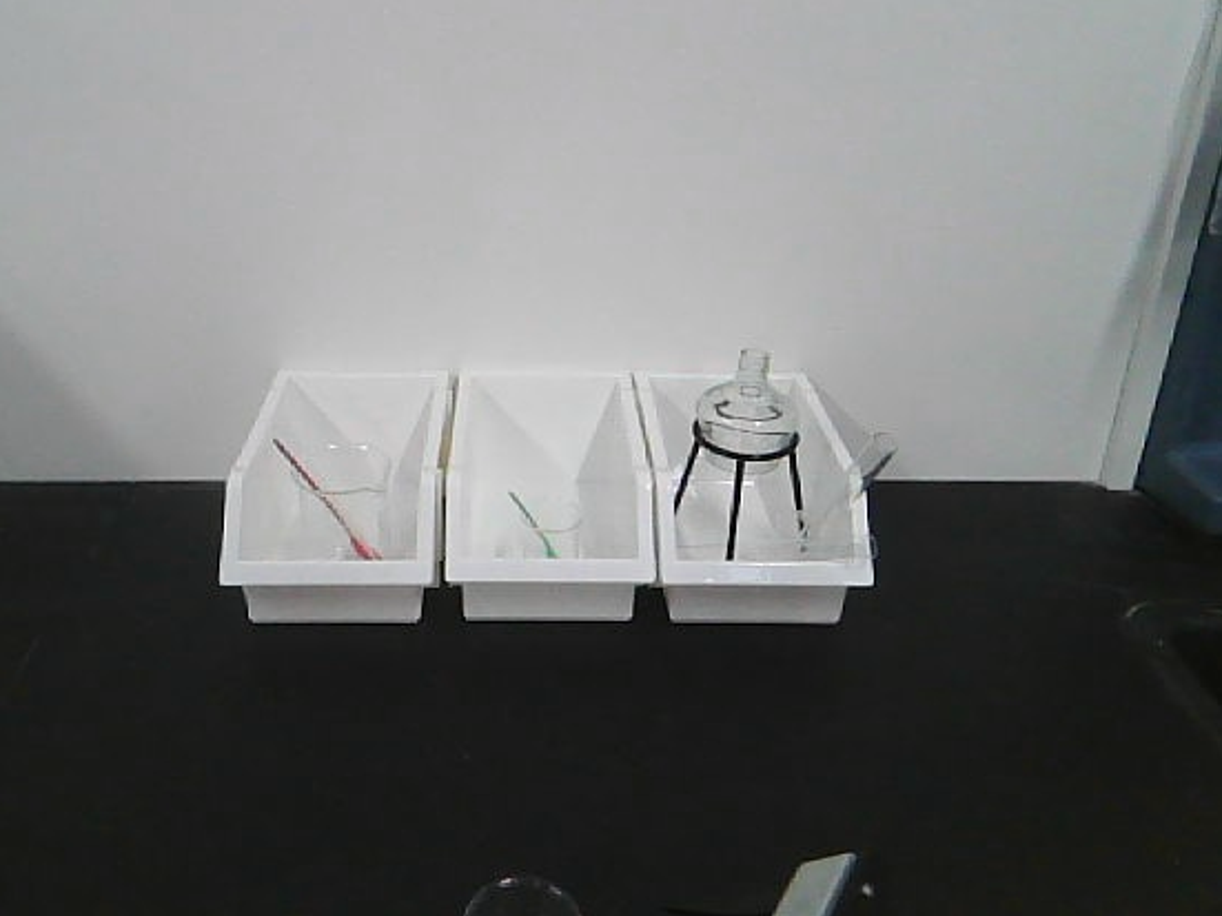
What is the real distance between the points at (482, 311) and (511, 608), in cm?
27.1
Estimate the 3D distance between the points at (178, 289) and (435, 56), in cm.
30.0
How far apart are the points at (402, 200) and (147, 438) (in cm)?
33.2
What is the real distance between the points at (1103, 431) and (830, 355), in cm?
27.0
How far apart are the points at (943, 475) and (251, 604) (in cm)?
64.0
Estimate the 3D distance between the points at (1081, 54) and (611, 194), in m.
0.39
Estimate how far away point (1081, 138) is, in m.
0.90
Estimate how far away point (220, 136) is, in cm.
89.4
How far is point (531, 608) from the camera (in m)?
0.83
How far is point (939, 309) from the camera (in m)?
0.96
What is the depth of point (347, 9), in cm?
85.5
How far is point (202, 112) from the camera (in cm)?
88.8
